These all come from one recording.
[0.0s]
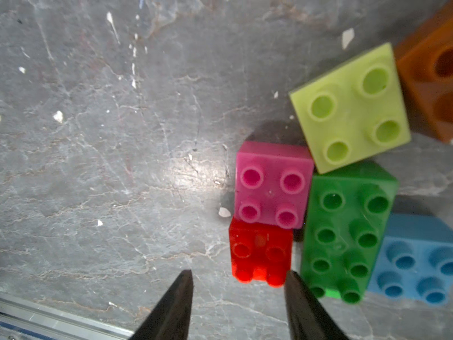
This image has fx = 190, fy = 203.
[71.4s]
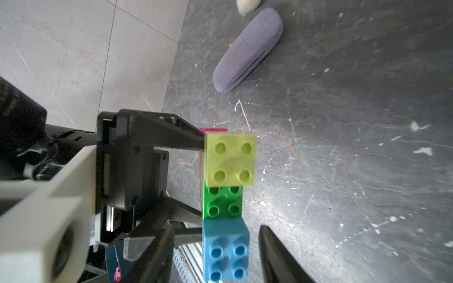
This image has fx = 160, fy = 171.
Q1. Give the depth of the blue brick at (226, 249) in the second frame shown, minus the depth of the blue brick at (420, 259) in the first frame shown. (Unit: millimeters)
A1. 24 millimetres.

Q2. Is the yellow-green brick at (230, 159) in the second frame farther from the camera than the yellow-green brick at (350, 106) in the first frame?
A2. Yes.

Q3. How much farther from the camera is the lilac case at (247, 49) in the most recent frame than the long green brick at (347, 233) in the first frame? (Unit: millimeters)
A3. 197 millimetres.

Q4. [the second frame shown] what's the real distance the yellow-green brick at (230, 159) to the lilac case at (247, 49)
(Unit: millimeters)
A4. Roughly 248 millimetres.

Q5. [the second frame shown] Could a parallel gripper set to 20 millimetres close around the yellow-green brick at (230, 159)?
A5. No.

